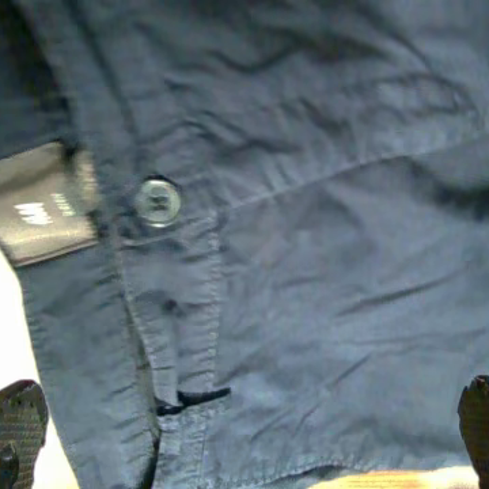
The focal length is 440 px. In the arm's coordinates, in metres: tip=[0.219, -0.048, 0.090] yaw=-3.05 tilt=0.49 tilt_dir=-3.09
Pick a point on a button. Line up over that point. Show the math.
Button: at (159, 201)
Where the gripper would land: (130, 222)
Gap right in the picture: about 0.013 m
Gap up in the picture: about 0.007 m
Picture right, in the arm's axes = (cos(yaw), sin(yaw)) = (cos(-3.05), sin(-3.05)) = (-0.996, -0.091)
Picture up, in the arm's axes = (-sin(yaw), cos(yaw)) = (0.091, -0.996)
Move = gap right * picture right + gap up * picture up = 0.013 * (-0.996, -0.091) + 0.007 * (0.091, -0.996) = (-0.012, -0.008) m
Target = tip + move = (0.219, -0.048) + (-0.012, -0.008) = (0.207, -0.056) m
Distance to move = sqrt((-0.012)^2 + (-0.008)^2) = 0.014 m
Lined up already (within 0.02 m)? 0.014 < 0.02, so yes
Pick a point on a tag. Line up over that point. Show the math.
Tag: at (35, 203)
Where the gripper would land: (130, 222)
Gap right in the picture: about -0.032 m
Gap up in the picture: about 0.014 m
Picture right, in the arm's axes = (cos(yaw), sin(yaw)) = (cos(-3.05), sin(-3.05)) = (-0.996, -0.091)
Picture up, in the arm's axes = (-sin(yaw), cos(yaw)) = (0.091, -0.996)
Move = gap right * picture right + gap up * picture up = -0.032 * (-0.996, -0.091) + 0.014 * (0.091, -0.996) = (0.033, -0.011) m
Target = tip + move = (0.219, -0.048) + (0.033, -0.011) = (0.252, -0.059) m
Distance to move = sqrt(0.033^2 + (-0.011)^2) = 0.035 m
Lined up already (within 0.02 m)? 0.035 >= 0.02, so no
